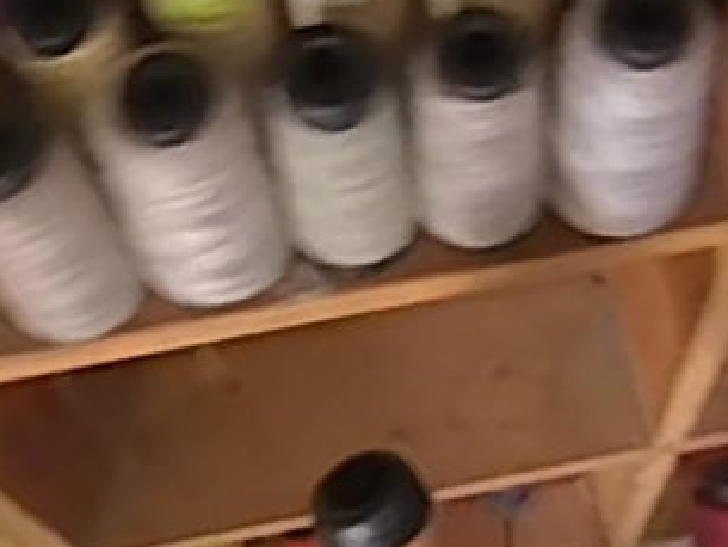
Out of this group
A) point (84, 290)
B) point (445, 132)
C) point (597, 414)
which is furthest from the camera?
point (597, 414)

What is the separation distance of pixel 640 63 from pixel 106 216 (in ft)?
0.574

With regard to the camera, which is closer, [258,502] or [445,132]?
[445,132]

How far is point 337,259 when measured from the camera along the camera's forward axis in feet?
1.622

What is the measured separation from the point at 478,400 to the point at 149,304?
0.351m

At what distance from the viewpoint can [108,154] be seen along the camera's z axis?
0.420 metres

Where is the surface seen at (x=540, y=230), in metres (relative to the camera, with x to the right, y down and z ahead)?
(0.064, -0.016, 0.506)

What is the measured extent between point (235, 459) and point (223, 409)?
0.030 m

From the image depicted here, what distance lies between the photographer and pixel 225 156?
42.7 centimetres

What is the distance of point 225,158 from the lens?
42.8 cm

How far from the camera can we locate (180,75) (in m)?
0.420

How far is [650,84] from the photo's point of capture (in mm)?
414

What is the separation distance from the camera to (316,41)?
41.4 centimetres

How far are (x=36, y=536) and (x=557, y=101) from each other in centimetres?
43.0

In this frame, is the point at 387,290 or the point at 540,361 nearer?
the point at 387,290

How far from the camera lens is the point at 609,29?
42.0cm

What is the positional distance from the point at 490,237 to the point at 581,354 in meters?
0.338

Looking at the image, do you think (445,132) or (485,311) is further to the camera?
(485,311)

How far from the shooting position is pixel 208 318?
1.676ft

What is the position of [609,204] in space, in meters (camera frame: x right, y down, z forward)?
(0.084, -0.024, 0.480)

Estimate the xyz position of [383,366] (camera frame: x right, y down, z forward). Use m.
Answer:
(0.011, 0.052, 0.803)

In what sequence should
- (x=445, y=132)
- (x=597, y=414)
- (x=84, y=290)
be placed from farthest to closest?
(x=597, y=414) > (x=84, y=290) > (x=445, y=132)
